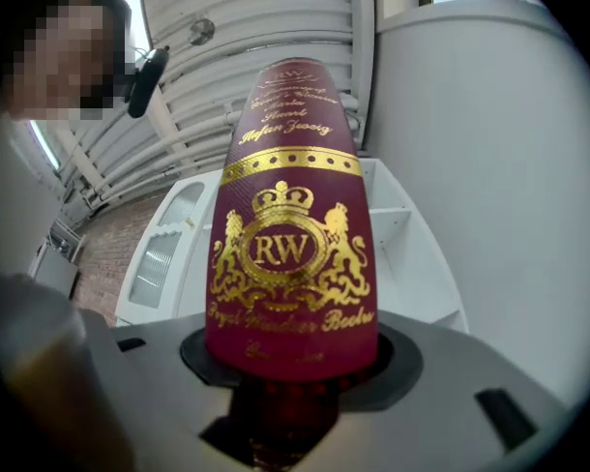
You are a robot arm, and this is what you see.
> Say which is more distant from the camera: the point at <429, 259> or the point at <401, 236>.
the point at <401, 236>
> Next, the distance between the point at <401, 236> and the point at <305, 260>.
21.0 inches
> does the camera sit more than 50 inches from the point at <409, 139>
no
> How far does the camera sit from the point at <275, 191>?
2.3 inches
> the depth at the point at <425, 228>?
13.7 inches
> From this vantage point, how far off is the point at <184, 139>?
35.9 inches
